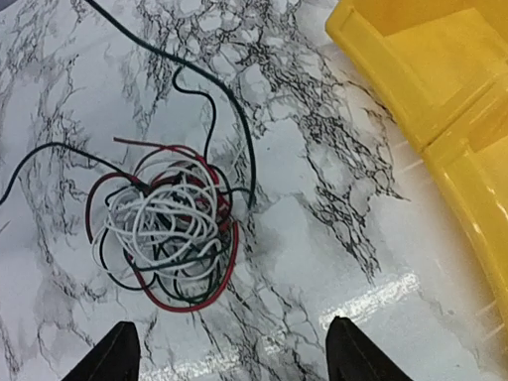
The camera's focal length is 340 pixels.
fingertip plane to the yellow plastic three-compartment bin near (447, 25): 8.4 inches
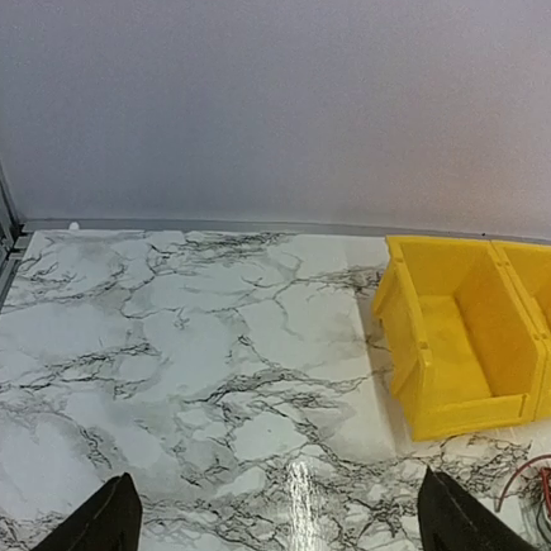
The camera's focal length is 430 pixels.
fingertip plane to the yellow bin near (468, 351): 10.5 inches
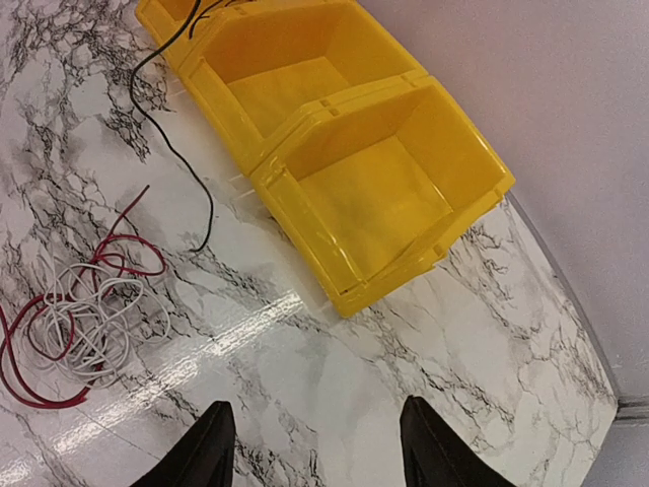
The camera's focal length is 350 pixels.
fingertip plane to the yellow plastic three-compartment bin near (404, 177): 10.0 inches
